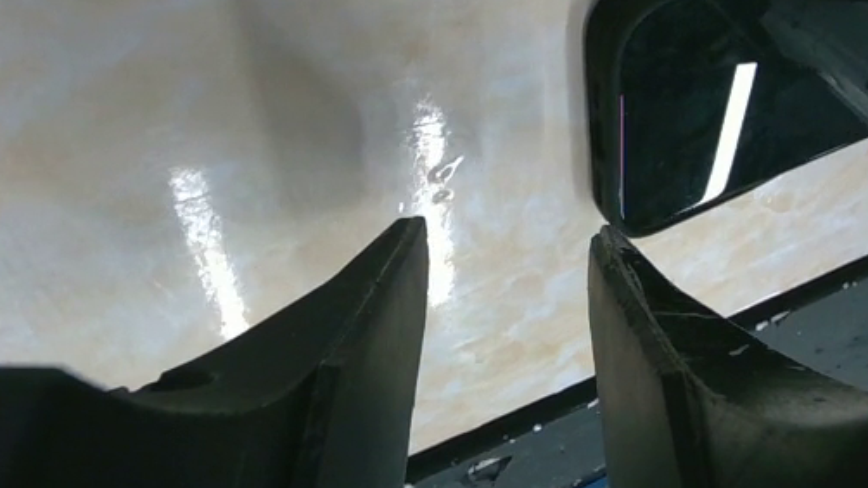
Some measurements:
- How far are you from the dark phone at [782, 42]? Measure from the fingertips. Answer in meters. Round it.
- 0.08 meters
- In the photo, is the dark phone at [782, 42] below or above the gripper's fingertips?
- above
